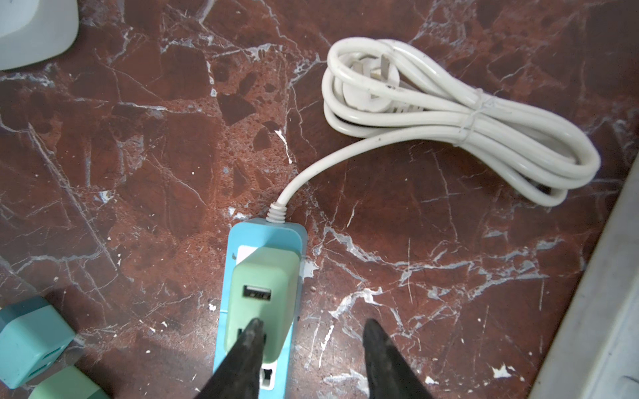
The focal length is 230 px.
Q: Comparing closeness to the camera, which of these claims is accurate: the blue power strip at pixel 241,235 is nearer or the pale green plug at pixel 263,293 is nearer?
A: The pale green plug is nearer.
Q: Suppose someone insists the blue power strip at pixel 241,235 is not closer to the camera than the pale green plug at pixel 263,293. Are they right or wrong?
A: Right.
